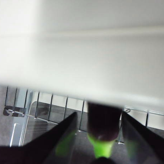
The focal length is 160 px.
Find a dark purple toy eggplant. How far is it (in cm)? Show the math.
Position in the image: (103, 122)
Edge pixels: (97, 158), (104, 105)
Span in pixels = sqrt((104 - 97)^2 + (158 - 105)^2) = 53 px
Real span ≈ 4.8 cm
Depth = focal length * real span / span in pixels = 160 * 4.8 / 53 = 14.5 cm
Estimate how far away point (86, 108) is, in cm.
26.4
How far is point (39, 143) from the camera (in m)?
0.080
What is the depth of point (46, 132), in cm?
9.4
